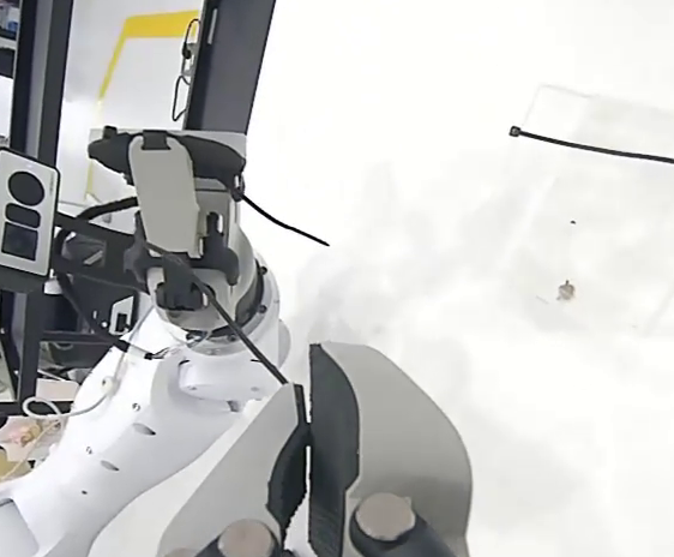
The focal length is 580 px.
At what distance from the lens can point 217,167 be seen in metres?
0.233

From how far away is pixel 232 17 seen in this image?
1.024 metres

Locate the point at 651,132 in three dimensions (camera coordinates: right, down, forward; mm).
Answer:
(153, -69, 291)

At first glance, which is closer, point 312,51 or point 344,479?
point 344,479

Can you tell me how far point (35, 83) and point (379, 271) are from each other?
758mm

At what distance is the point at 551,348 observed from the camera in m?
0.322

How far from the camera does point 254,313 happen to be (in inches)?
13.71

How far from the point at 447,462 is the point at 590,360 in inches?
9.64

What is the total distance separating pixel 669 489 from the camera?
0.262 m

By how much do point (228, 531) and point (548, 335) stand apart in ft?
0.908

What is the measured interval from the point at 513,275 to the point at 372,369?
259mm

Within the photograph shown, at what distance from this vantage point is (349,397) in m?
0.100

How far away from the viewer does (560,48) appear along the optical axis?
1.113ft

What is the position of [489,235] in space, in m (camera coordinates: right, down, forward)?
(0.092, -0.022, 0.365)

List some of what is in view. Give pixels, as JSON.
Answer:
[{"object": "thin black zip tie", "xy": [248, 345]}, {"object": "flat clear pouch", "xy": [656, 247]}]

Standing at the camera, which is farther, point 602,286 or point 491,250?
point 491,250

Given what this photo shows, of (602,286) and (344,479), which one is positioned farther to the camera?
(602,286)

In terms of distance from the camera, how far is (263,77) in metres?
0.605
